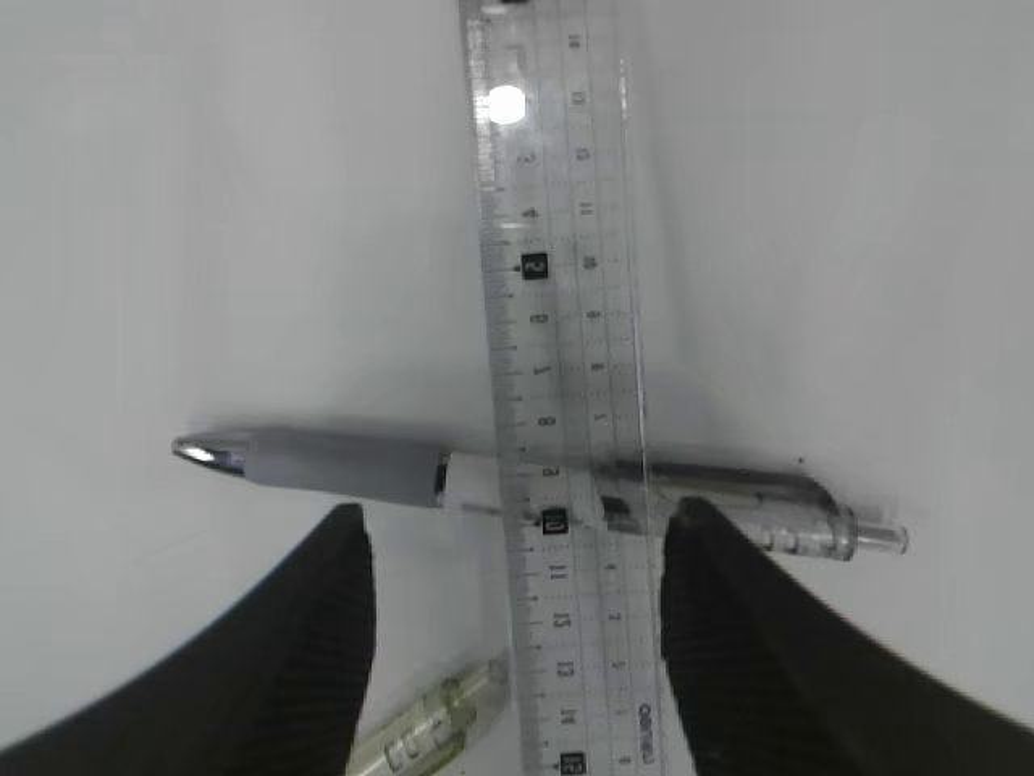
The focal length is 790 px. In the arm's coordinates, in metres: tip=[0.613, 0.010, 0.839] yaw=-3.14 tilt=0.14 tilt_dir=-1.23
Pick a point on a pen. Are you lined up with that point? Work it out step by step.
Pen: at (483, 480)
Spot straight below the gripper: (518, 429)
Gap right in the picture ≈ -0.006 m
Gap up in the picture ≈ -0.010 m
Picture right, in the arm's axes = (cos(yaw), sin(yaw)) = (cos(-3.14), sin(-3.14)) = (-1.000, -0.002)
Picture up, in the arm's axes = (-sin(yaw), cos(yaw)) = (0.002, -1.000)
Move = gap right * picture right + gap up * picture up = -0.006 * (-1.000, -0.002) + (-0.010) * (0.002, -1.000) = (0.006, 0.010) m
Target = tip + move = (0.613, 0.010) + (0.006, 0.010) = (0.619, 0.020) m
Distance to move = sqrt(0.006^2 + 0.010^2) = 0.012 m
Lined up (within 0.02 m)? 0.012 < 0.02, so yes
